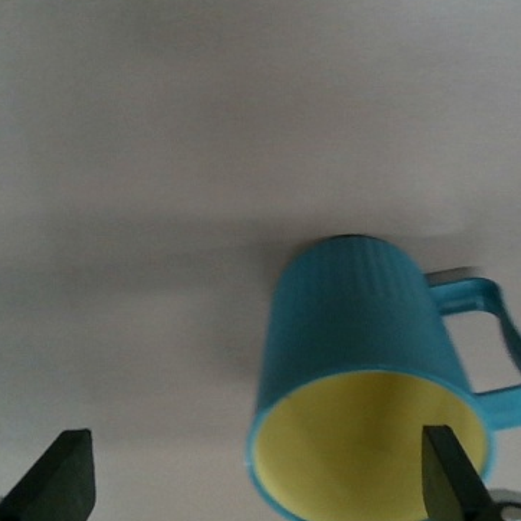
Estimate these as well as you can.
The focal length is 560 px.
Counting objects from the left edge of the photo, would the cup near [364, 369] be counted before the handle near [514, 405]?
yes
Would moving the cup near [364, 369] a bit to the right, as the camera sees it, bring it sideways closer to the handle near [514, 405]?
yes
